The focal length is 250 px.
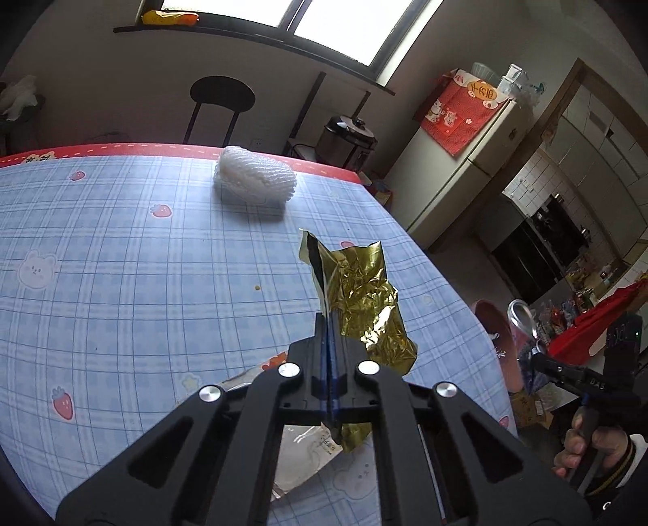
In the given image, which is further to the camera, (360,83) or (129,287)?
(360,83)

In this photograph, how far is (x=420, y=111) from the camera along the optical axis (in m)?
1.407

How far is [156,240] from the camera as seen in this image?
0.234m

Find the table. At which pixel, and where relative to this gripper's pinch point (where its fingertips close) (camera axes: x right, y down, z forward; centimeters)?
(121,250), offset (-21.9, -4.4, 7.3)

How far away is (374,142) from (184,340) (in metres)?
1.197

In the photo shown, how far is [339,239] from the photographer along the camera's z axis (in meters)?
0.372

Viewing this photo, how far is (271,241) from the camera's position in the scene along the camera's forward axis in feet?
1.019

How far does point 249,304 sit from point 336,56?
4.841 feet

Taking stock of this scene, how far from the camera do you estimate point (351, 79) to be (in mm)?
1113

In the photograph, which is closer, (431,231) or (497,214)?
(431,231)

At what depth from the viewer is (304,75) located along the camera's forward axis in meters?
1.000

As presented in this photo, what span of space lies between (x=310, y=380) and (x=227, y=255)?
0.740ft

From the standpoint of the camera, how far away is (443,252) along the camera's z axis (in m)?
2.193

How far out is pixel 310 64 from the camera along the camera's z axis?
96.0 cm

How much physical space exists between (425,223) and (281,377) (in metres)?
1.708

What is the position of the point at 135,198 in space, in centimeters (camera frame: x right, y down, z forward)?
(-24.7, -8.0, 25.0)

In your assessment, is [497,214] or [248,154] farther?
[497,214]

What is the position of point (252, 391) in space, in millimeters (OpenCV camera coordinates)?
(-21, 39, 64)
